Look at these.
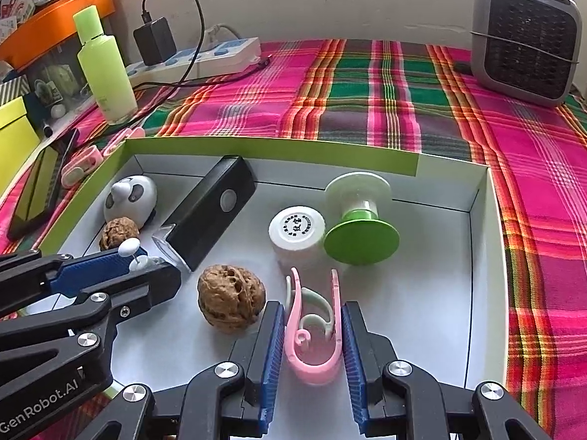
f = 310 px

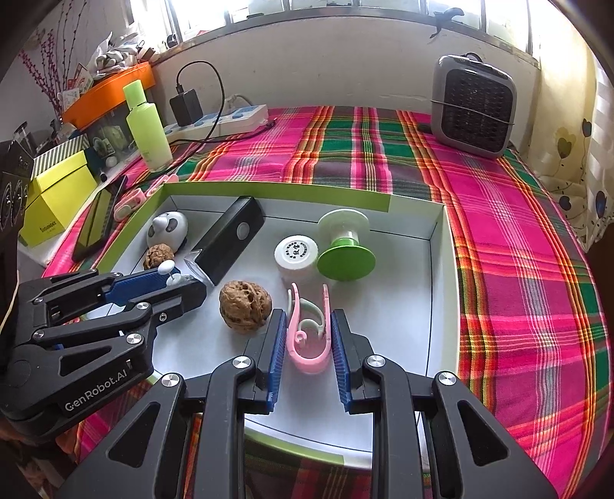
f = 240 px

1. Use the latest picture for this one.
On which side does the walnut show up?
Left.
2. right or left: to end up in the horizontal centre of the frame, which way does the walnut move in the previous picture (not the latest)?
Right.
